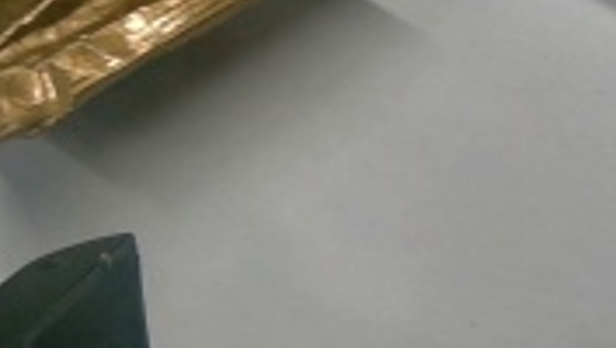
What's the z-distance of the spot at pixel (x=325, y=304) from the camera?
145 millimeters
Taking the spot at pixel (x=203, y=297) as the closer one, how much farther is the spot at pixel (x=266, y=8)?
41 millimeters
Report the point-to-point distance between the spot at pixel (x=325, y=304) and the spot at pixel (x=266, y=8).
81 millimeters
How far from the camera would you say the spot at pixel (x=388, y=53) is?
178 millimeters
Give me the direct distance from the spot at pixel (x=388, y=53) to the spot at pixel (x=12, y=19).
77 millimeters
Length of the straight line joining the spot at pixel (x=596, y=144) and the spot at pixel (x=575, y=67)?
22 millimeters
How far from the camera would you say the spot at pixel (x=12, y=19) is?
150 millimeters
Tell me the distance between the camera and the spot at pixel (x=575, y=67).
167 millimeters
